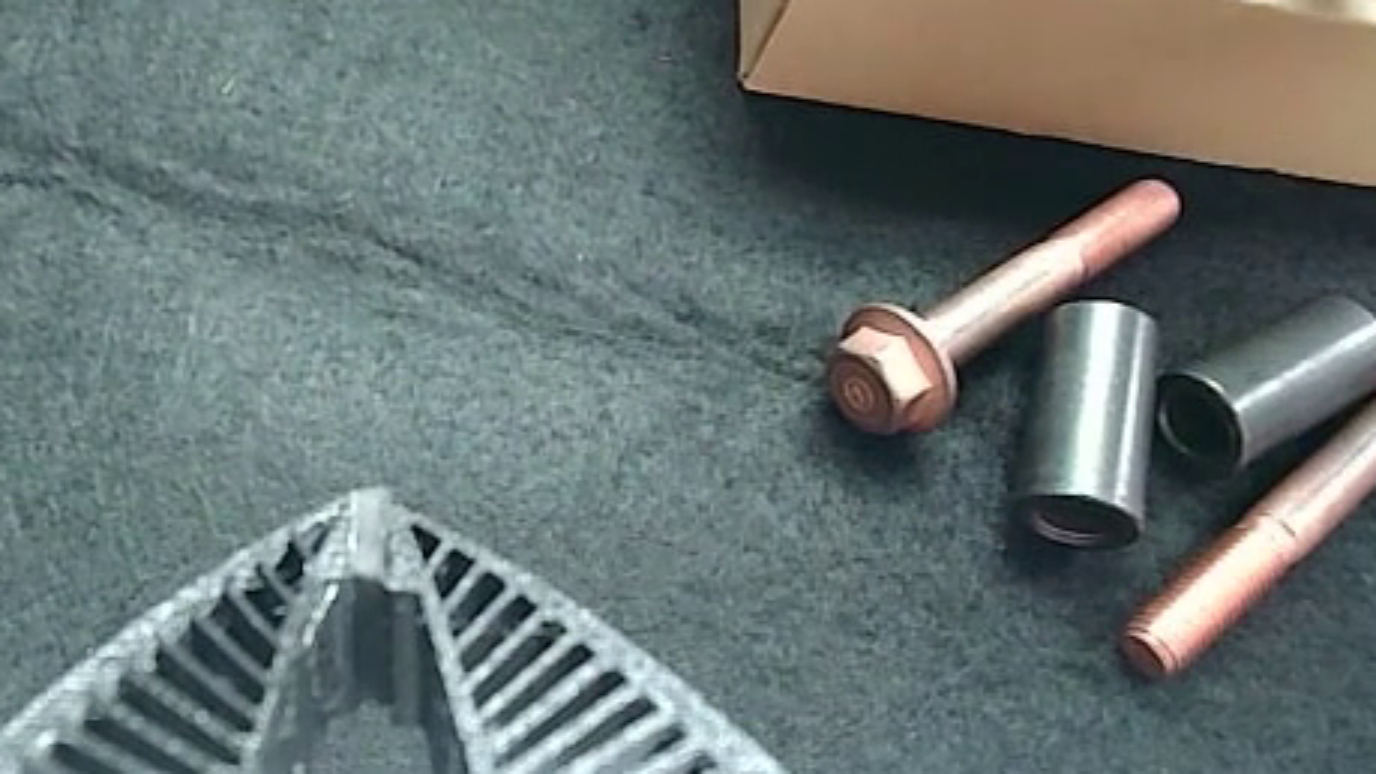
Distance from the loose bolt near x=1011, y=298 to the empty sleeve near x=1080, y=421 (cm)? about 2.3 centimeters
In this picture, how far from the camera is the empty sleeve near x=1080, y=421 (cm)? about 20.9 centimeters
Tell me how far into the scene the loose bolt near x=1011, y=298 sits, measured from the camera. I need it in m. about 0.219 meters
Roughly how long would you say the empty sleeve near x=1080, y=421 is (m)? about 0.040 meters
